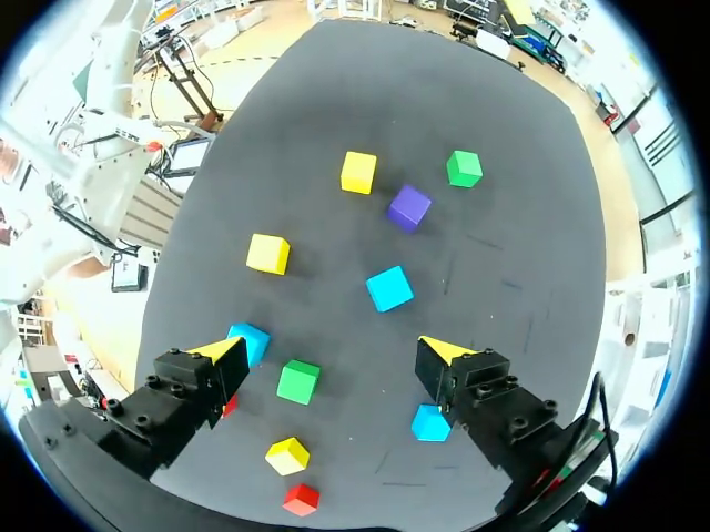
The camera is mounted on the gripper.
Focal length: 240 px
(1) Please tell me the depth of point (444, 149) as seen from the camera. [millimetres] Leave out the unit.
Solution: 246
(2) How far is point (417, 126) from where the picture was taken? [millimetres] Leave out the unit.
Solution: 254
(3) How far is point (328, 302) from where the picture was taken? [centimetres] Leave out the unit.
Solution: 21.8
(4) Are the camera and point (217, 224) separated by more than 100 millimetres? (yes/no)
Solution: Yes
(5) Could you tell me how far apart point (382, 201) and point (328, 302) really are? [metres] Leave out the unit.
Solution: 0.115
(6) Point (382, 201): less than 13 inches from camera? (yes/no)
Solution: Yes
